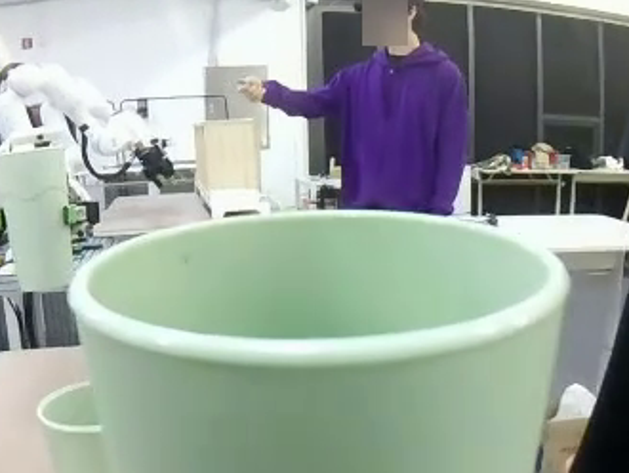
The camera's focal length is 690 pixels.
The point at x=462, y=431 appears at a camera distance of 7.4 centimetres.
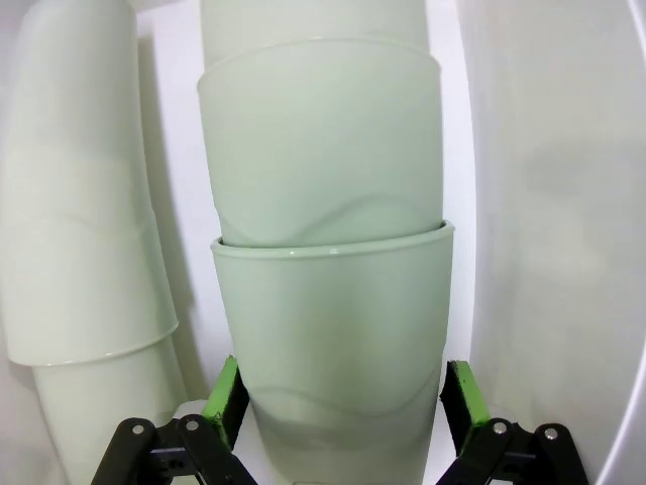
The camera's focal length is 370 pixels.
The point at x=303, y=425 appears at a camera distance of 9.3 centimetres.
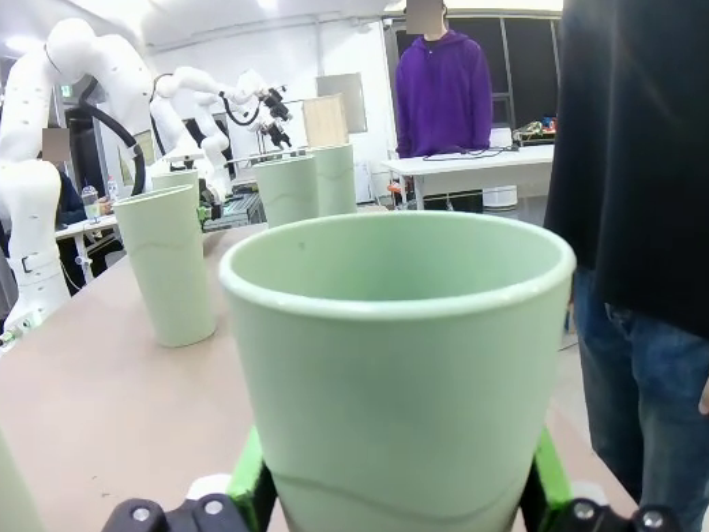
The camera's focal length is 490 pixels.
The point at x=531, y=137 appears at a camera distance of 632.3 centimetres.
